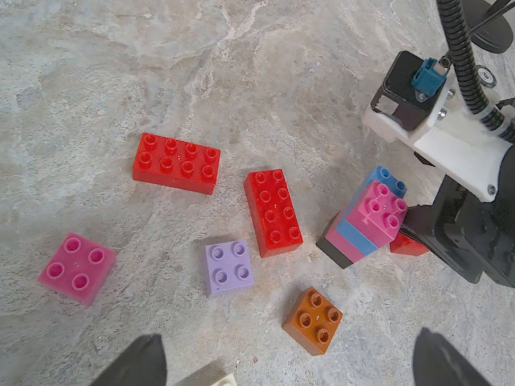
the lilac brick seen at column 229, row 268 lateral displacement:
Left 43 mm
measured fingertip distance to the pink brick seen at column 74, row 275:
182 mm
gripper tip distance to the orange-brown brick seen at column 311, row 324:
169 mm
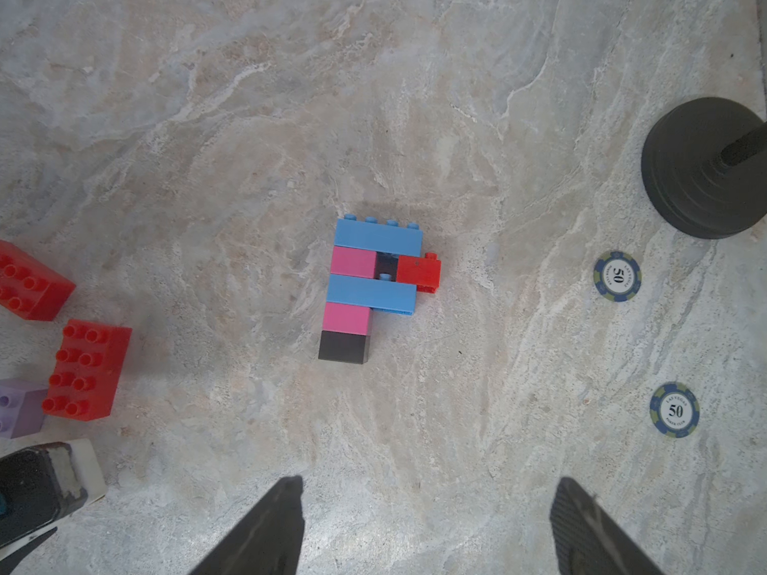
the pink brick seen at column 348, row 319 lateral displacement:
Left 56 mm
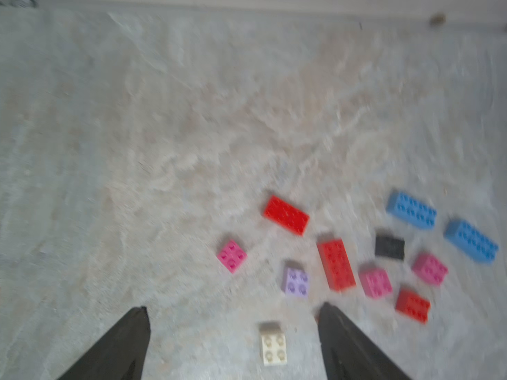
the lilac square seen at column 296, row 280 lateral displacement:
Right 84 mm
